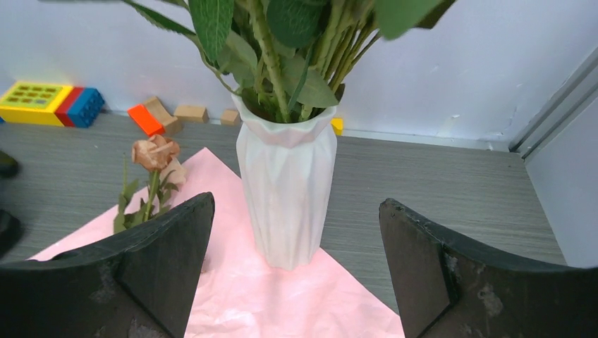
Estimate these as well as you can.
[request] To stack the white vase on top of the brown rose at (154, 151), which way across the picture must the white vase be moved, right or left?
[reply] left
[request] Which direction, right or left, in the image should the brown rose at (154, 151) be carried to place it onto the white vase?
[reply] right
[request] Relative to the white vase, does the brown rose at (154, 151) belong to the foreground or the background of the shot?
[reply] the background
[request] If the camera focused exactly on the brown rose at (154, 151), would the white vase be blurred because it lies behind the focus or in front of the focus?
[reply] in front of the focus
